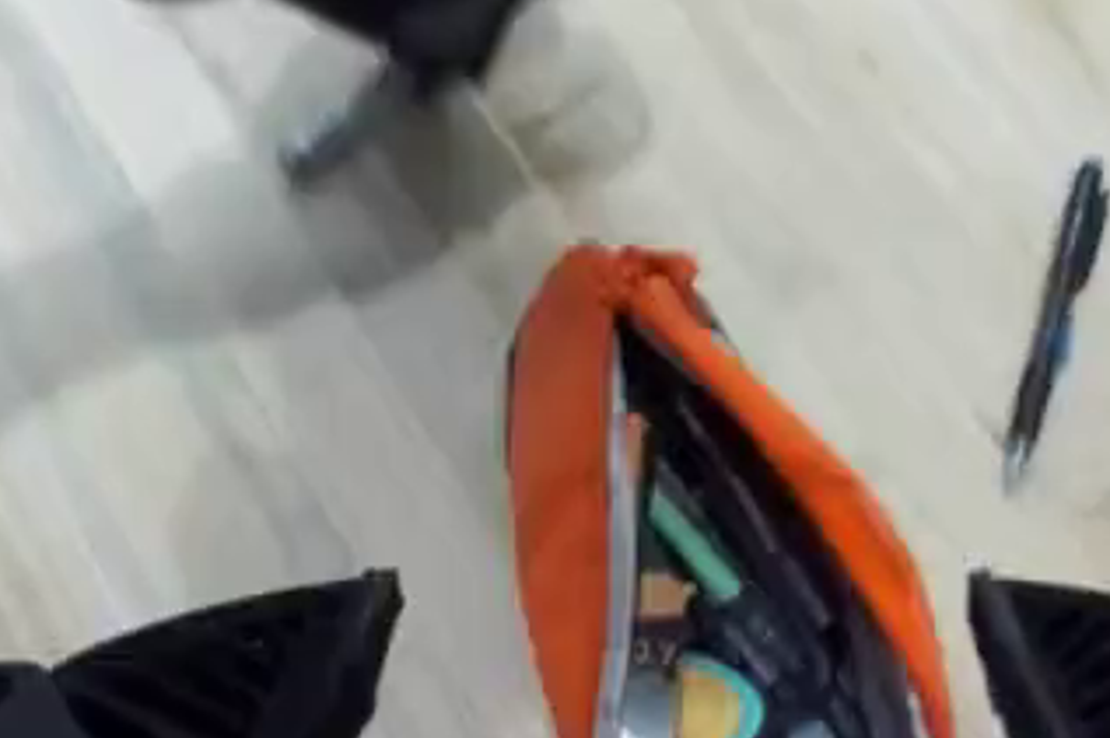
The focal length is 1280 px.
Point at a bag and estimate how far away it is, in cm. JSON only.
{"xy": [737, 648], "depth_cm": 43.1}
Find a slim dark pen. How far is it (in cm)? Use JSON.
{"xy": [1087, 197], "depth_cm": 51.7}
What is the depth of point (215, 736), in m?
0.147
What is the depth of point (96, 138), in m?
0.501
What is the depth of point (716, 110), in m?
0.525
